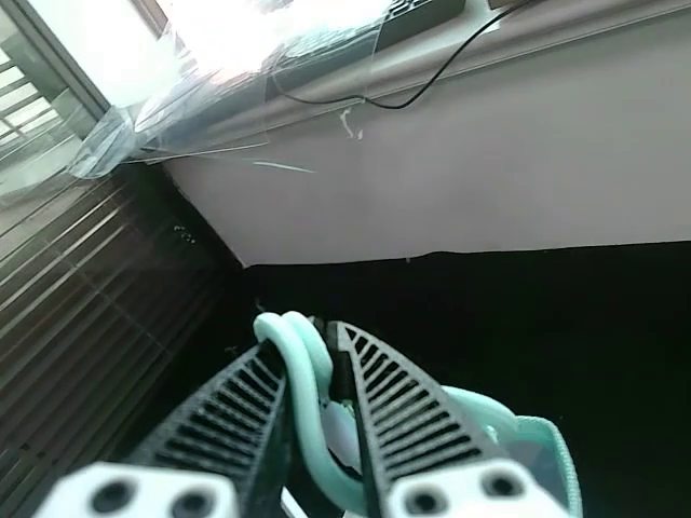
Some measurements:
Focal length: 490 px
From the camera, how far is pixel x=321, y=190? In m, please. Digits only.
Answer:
0.618
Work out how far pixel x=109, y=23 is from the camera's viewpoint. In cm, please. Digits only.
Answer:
69.7
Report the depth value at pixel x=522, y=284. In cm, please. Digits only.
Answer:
53.8
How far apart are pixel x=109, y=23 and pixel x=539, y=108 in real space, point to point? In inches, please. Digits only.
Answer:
24.3
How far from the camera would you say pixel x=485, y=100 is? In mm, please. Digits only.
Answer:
434
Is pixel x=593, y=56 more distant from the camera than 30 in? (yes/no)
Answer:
no
